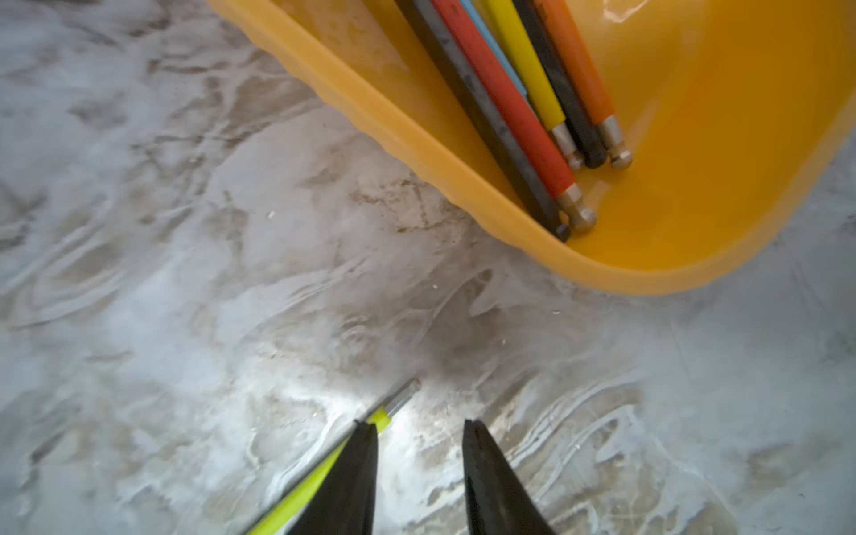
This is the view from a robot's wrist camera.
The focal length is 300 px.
the yellow pen located at (x=515, y=43) left-right offset from the gripper axis = right by 0.037 m
TCP advance needed to reach the yellow pen located at (x=515, y=43) = 0.084 m
